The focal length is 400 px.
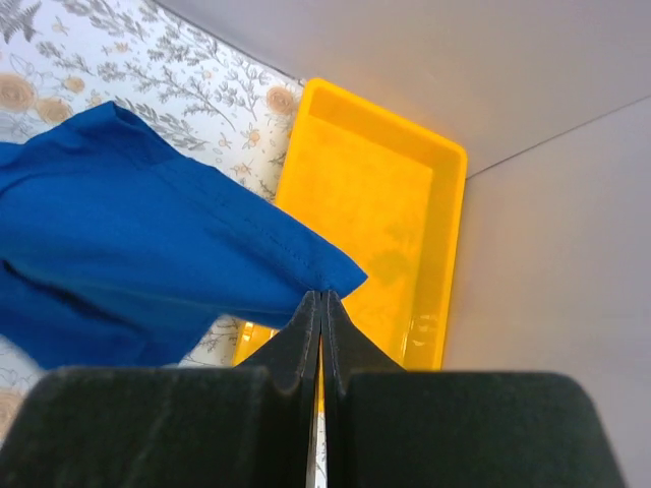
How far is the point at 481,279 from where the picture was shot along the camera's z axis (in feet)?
1.66

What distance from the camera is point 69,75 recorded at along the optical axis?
1.403 feet

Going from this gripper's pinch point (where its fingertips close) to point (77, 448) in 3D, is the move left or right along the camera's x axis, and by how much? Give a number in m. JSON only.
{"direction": "left", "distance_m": 0.018}

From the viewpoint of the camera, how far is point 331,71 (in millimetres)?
524

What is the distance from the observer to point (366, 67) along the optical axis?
0.50 m

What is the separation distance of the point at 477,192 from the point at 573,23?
257 mm

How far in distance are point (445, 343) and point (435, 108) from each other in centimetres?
30.7

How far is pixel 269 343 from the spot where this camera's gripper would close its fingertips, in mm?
57

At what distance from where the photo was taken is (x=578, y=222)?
41.5 centimetres

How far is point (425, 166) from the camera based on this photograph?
1.963 feet

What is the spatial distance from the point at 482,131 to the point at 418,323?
10.64 inches

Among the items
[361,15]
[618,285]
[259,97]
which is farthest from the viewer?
[259,97]

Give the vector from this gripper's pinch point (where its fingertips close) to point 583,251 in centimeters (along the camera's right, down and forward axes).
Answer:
(25.8, -1.6, 24.5)

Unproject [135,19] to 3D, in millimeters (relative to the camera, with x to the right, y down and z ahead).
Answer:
(-224, -270, 466)

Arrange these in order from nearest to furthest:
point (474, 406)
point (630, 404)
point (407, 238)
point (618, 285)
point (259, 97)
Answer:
point (474, 406), point (630, 404), point (618, 285), point (259, 97), point (407, 238)

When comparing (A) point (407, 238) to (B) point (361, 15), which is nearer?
(B) point (361, 15)

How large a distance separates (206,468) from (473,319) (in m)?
0.50

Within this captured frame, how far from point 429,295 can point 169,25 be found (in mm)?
469

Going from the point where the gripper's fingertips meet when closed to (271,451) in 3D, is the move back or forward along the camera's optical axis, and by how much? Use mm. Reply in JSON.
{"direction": "back", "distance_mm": 105}

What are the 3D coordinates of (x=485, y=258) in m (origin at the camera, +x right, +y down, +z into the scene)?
(0.207, 0.013, 0.516)

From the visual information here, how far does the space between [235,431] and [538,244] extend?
1.591ft

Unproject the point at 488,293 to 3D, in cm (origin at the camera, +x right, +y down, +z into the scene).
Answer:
(19.9, 5.5, 48.6)

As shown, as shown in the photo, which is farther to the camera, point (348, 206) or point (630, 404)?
point (348, 206)

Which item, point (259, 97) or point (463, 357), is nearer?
point (463, 357)

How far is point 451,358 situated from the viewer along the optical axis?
49.5cm

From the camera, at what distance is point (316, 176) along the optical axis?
527 mm

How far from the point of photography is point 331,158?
0.54m
